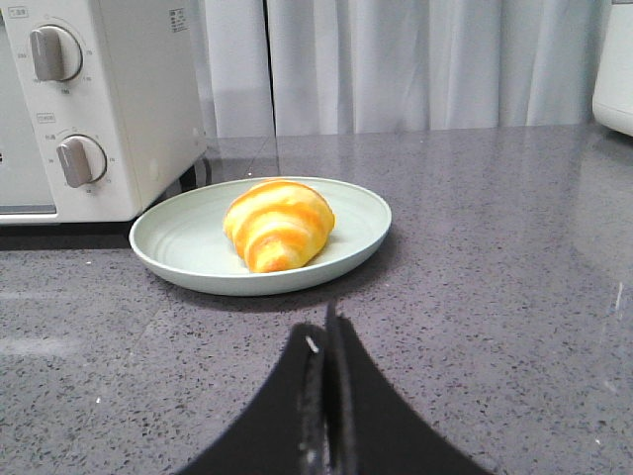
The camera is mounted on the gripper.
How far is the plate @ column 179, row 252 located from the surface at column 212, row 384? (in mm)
The distance is about 151mm.
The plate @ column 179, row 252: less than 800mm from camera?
yep
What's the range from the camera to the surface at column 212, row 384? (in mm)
About 244mm.
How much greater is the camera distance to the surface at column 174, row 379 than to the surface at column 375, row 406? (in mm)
171mm behind.
